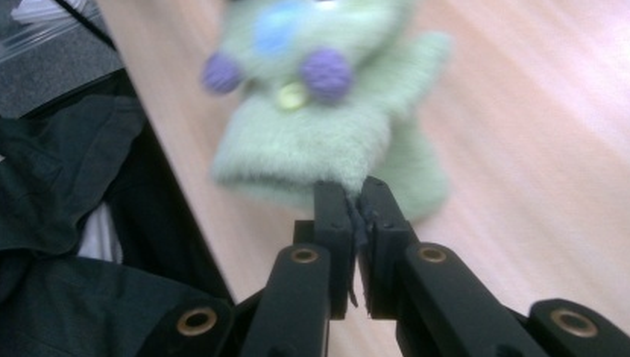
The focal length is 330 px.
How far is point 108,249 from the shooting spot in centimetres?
24.4

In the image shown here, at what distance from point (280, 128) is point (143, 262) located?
20.3 centimetres

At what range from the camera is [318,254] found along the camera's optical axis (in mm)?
63

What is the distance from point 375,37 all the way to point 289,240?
0.313 feet

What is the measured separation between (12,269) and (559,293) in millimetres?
301

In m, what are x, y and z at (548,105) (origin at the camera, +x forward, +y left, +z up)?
(0.170, -0.122, 0.038)

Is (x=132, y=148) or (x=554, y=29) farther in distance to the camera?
(x=132, y=148)

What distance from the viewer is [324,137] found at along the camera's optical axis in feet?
0.285

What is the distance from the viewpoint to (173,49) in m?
0.203

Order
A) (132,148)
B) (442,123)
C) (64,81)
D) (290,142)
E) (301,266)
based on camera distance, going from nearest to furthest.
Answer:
(301,266), (290,142), (442,123), (132,148), (64,81)

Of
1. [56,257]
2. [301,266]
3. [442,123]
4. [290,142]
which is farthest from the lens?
[56,257]

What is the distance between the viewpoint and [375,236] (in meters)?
0.069

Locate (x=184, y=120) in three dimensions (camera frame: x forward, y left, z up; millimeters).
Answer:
(183, 72, 32)

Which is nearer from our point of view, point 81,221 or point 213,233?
point 213,233

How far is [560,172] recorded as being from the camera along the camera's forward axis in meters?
0.156

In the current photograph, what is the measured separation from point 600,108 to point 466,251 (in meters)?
0.106

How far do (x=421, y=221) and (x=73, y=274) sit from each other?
0.234 metres

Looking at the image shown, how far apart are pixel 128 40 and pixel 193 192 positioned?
0.390 ft

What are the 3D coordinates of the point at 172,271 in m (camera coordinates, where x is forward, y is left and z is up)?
(0.236, 0.102, -0.066)

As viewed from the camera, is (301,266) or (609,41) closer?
(301,266)

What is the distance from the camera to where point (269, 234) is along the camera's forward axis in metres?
0.156

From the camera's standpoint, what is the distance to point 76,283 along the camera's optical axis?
22.6 cm

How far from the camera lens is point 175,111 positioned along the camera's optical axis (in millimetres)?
186
